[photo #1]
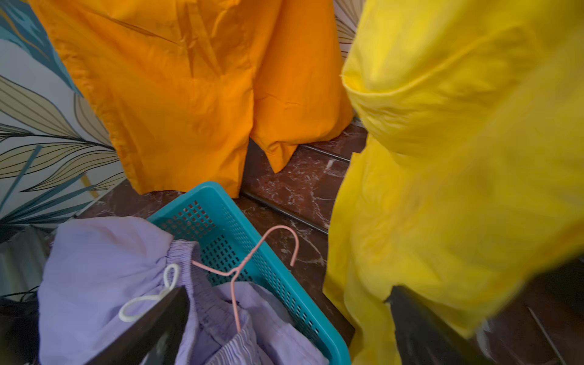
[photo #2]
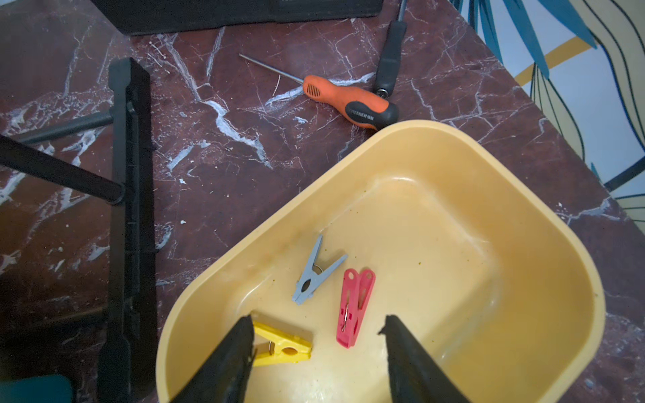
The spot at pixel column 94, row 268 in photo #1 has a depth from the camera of 0.276 meters.
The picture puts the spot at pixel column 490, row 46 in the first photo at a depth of 0.071 meters.
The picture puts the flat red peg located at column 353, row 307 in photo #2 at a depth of 0.178 meters.
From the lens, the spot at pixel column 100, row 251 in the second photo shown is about 0.221 meters away.
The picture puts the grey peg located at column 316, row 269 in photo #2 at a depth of 0.196 meters.
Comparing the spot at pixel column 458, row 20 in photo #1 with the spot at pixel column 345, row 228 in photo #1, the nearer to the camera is the spot at pixel column 458, row 20 in photo #1.
